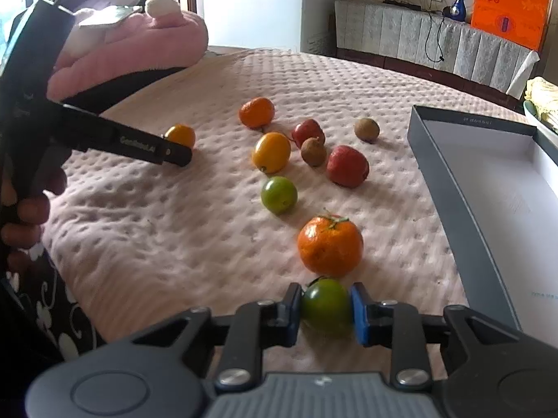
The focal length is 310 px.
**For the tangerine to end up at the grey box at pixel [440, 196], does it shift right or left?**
right

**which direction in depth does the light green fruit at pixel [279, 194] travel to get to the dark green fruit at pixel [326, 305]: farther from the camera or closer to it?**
closer

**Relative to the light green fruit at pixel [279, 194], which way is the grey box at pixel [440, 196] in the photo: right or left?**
right

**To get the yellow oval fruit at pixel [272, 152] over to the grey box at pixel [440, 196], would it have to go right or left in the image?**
right

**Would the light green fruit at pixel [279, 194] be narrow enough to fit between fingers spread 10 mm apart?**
no

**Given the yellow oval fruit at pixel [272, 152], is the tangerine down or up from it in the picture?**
down

